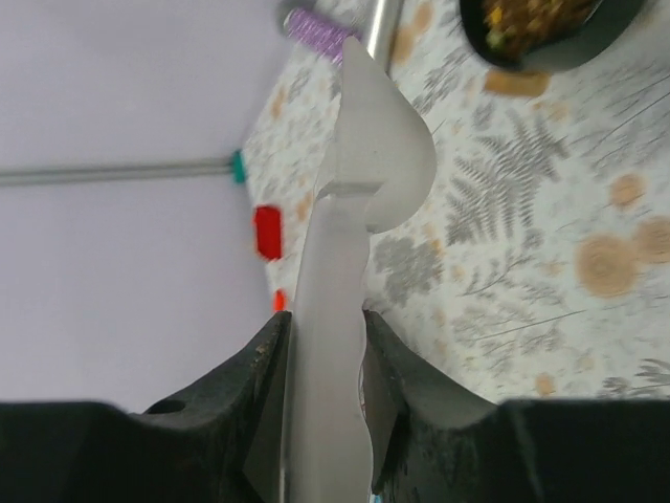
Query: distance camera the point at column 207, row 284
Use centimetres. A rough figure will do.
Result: 102
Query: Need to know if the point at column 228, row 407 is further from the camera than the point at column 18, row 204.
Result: No
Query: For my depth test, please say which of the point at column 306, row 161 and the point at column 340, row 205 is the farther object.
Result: point at column 306, row 161
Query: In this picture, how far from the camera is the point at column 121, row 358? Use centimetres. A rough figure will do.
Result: 91
